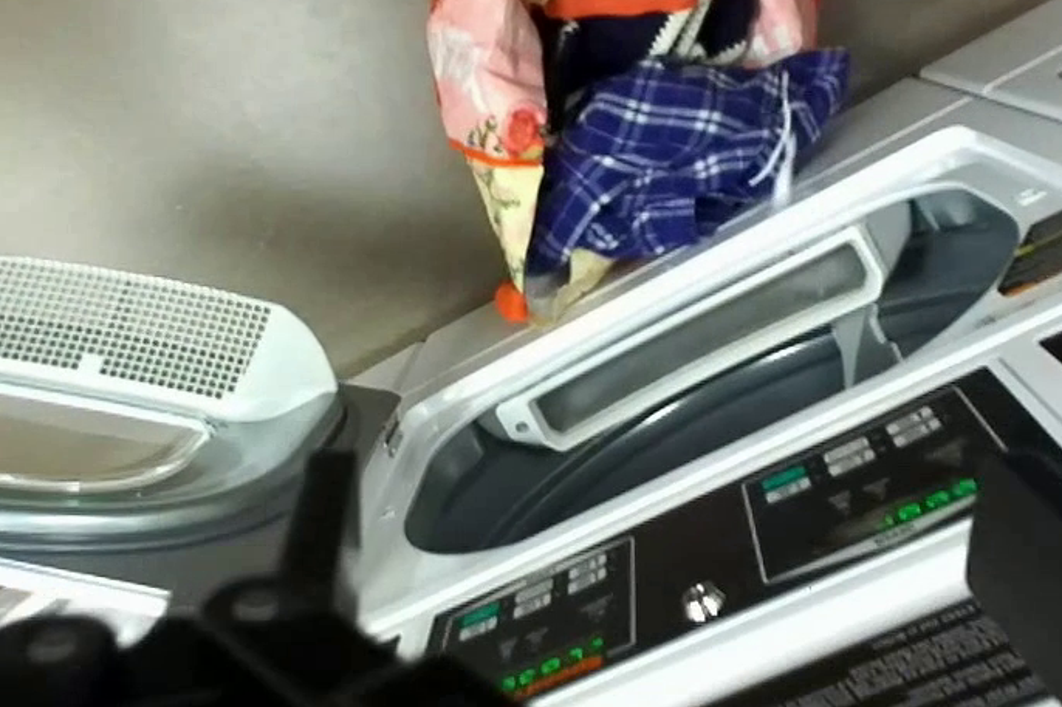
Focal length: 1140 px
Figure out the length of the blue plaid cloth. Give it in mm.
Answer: 304
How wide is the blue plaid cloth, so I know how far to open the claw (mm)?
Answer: 178
